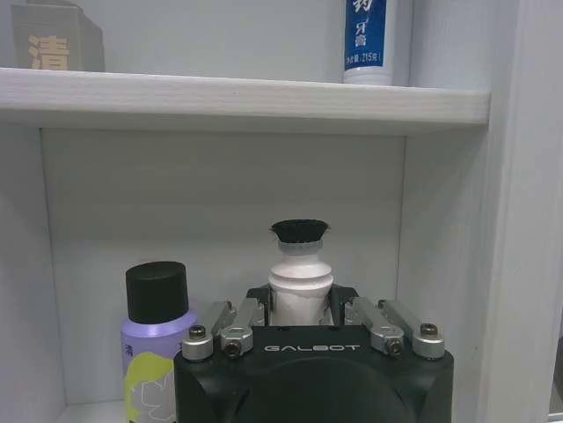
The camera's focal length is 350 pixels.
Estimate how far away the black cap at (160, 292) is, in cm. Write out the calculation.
Real size ≈ 3.2 cm
Edges: (127, 295), (186, 290)
Apparent size = √((186 - 127)² + (295 - 290)²) = 59 px
Depth = focal length × real size / apparent size = 350 × 3.2 / 59 = 19.0 cm
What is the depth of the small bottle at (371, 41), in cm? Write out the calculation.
Real size ≈ 3.2 cm
Edges: (344, 41), (394, 42)
Apparent size = √((394 - 344)² + (42 - 41)²) = 50 px
Depth = focal length × real size / apparent size = 350 × 3.2 / 50 = 22.4 cm
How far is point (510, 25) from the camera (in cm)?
15.8
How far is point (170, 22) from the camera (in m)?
0.21
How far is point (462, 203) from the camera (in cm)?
19.8
